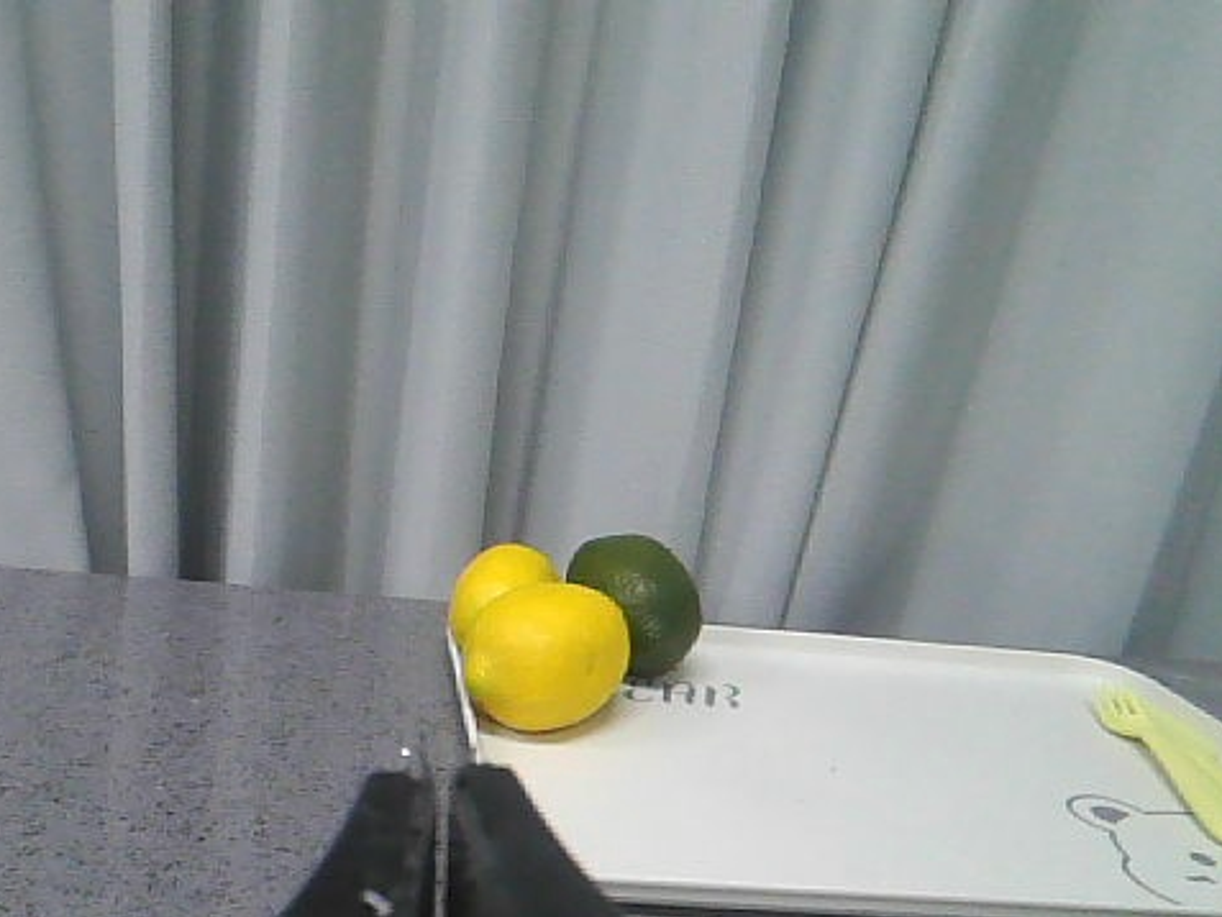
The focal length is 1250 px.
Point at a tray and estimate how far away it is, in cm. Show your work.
Position in the image: (821, 774)
Edge pixels: (476, 754), (1172, 790)
Apparent size = sqrt((1172 - 476)^2 + (790 - 754)^2) = 697 px
True size: about 31.3 cm
Distance = focal length * true size / apparent size = 1250 * 31.3 / 697 = 56.1 cm
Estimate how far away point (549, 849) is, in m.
0.101
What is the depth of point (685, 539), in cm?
73.1
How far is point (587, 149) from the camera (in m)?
0.695
